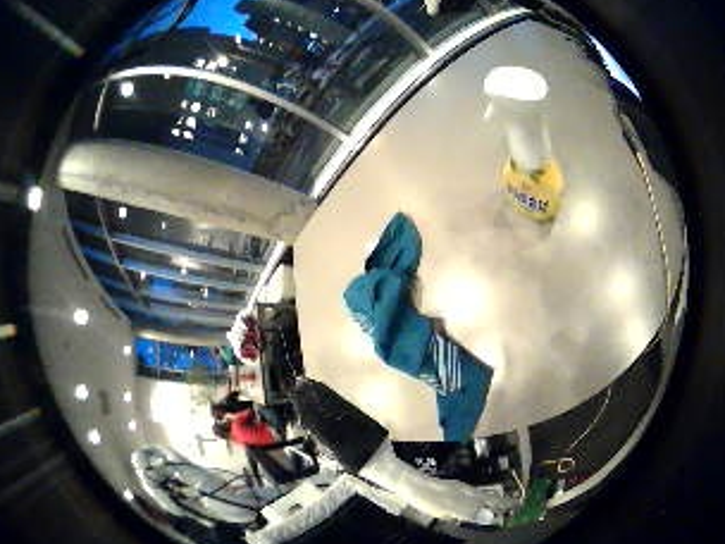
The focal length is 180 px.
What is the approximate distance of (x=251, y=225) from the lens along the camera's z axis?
59.75 inches

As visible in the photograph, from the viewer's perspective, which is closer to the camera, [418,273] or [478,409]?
[478,409]

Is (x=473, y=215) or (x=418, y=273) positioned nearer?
(x=473, y=215)

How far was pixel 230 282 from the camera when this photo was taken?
3.301m

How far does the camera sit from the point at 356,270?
576 mm

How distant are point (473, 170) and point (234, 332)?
2031 millimetres

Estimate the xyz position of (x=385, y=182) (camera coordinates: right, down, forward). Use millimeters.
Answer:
(74, -290, 546)

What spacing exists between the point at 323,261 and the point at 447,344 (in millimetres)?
576

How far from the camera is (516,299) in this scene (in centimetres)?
24.8

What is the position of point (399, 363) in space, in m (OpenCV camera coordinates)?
(0.069, 0.171, 0.313)

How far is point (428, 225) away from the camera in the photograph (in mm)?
409

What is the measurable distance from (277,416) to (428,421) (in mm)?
2004

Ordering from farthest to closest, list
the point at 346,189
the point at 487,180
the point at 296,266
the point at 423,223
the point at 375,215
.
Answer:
the point at 296,266
the point at 346,189
the point at 375,215
the point at 423,223
the point at 487,180

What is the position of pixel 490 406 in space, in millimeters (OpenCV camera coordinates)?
(230, 244, 232)

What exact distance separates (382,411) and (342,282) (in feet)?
1.353

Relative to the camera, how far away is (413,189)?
457 mm

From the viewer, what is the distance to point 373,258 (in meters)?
0.465

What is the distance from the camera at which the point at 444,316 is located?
34.4 centimetres

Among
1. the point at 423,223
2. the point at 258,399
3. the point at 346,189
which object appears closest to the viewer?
the point at 423,223

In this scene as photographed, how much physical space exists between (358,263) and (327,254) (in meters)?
0.205

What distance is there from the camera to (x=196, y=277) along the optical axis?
9.311 feet

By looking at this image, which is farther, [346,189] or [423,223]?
[346,189]

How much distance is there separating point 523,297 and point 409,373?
0.784 feet
